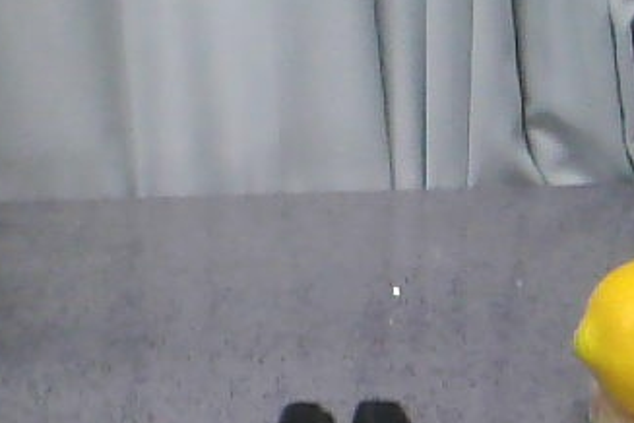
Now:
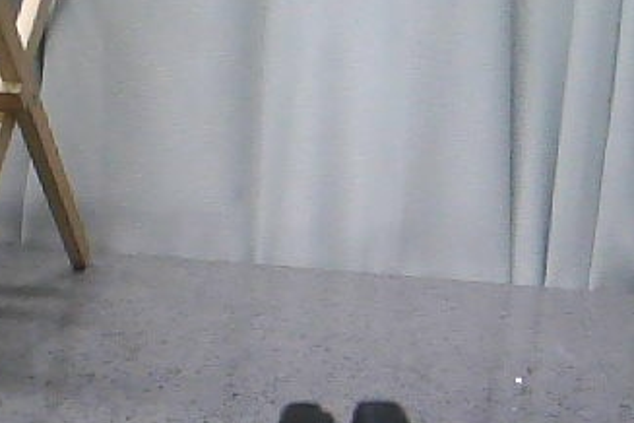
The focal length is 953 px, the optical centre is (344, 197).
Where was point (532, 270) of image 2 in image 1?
[412, 173]
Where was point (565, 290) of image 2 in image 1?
[445, 190]
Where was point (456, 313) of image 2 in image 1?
[338, 228]
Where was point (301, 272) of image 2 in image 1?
[183, 202]
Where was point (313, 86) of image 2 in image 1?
[173, 11]
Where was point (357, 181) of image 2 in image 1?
[230, 105]
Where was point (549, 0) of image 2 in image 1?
out of view
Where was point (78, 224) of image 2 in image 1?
out of view
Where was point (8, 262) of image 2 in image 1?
out of view
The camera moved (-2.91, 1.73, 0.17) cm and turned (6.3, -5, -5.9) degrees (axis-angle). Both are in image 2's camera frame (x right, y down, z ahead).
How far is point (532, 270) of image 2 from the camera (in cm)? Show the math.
In image 1: (412, 173)
Lens distortion: small
Without the rotation = (412, 173) rotated by (-6.3, 5, 5.9) degrees = (493, 290)
Disparity in x = 493 − 532 = -39 px
Pixels from centre = 493 − 344 = 149 px
Depth = (focal length × move right − pixels from centre × move ahead) ÷ disparity = (953 × (-2.91) − 149 × 0.17) ÷ (-39) = (-2773.23 − 25.33) ÷ (-39) = -2798.56 ÷ (-39) = 71.8 cm
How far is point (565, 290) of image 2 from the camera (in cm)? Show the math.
In image 1: (445, 190)
Lens distortion: small
Without the rotation = (445, 190) rotated by (-6.3, 5, 5.9) degrees = (526, 311)
Disparity in x = 526 − 565 = -39 px
Pixels from centre = 526 − 344 = 182 px
Depth = (focal length × move right − pixels from centre × move ahead) ÷ disparity = (953 × (-2.91) − 182 × 0.17) ÷ (-39) = (-2773.23 − 30.94) ÷ (-39) = -2804.17 ÷ (-39) = 71.9 cm
